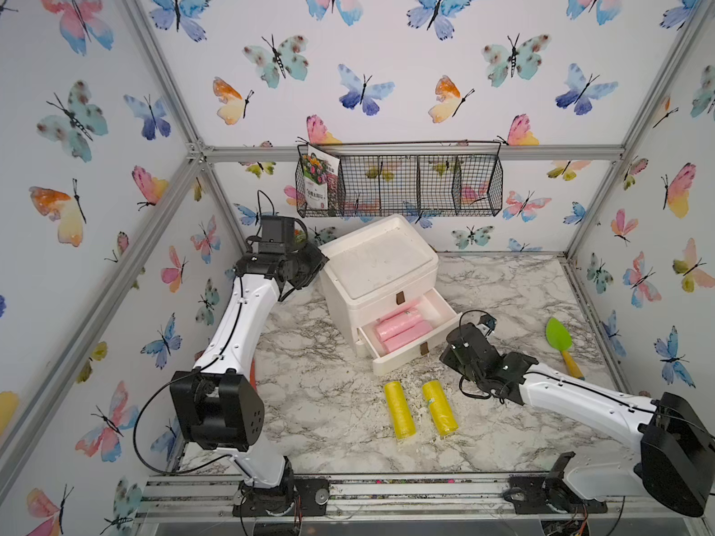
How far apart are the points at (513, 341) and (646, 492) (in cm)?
55.8
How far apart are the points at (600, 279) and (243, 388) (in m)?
1.109
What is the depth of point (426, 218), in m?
1.156
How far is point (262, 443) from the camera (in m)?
0.575
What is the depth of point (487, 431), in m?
0.847
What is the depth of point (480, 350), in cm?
63.4
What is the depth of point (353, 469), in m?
0.789
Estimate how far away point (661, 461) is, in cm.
41.0
